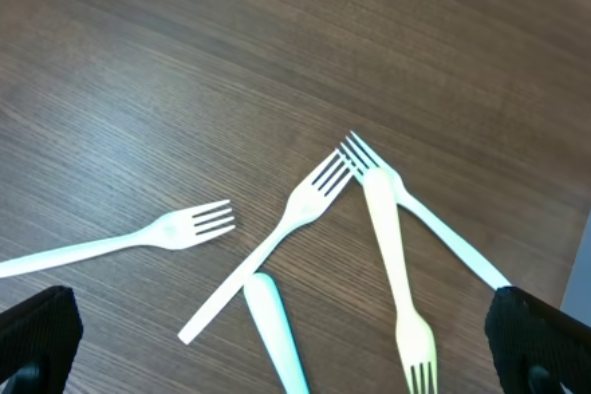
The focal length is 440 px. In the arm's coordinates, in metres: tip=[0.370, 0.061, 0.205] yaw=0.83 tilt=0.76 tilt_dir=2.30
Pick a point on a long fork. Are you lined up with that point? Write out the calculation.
Long fork: at (315, 193)
Where the gripper would land if lowered straight down: (256, 292)
Error right in the image ≈ 0.042 m
Error up in the image ≈ 0.071 m
Image right, in the arm's axes = (cos(yaw), sin(yaw)) = (cos(0.83), sin(0.83)) = (0.675, 0.738)
Image up, in the arm's axes = (-sin(yaw), cos(yaw)) = (-0.738, 0.675)
Move = error right · image right + error up · image up = 0.042 · (0.675, 0.738) + 0.071 · (-0.738, 0.675) = (-0.024, 0.079) m
Target = tip + move = (0.370, 0.061) + (-0.024, 0.079) = (0.346, 0.140) m
Distance to move = √((-0.024)² + 0.079²) = 0.083 m
Lined up (within 0.02 m)? 0.083 ≥ 0.02, so no
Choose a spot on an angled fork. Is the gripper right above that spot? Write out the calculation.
Angled fork: at (181, 231)
Where the gripper would land if lowered straight down: (256, 292)
Error right in the image ≈ -0.054 m
Error up in the image ≈ 0.041 m
Image right, in the arm's axes = (cos(yaw), sin(yaw)) = (cos(0.83), sin(0.83)) = (0.675, 0.738)
Image up, in the arm's axes = (-sin(yaw), cos(yaw)) = (-0.738, 0.675)
Move = error right · image right + error up · image up = -0.054 · (0.675, 0.738) + 0.041 · (-0.738, 0.675) = (-0.067, -0.012) m
Target = tip + move = (0.370, 0.061) + (-0.067, -0.012) = (0.303, 0.049) m
Distance to move = √((-0.067)² + (-0.012)²) = 0.068 m
Lined up (within 0.02 m)? 0.068 ≥ 0.02, so no
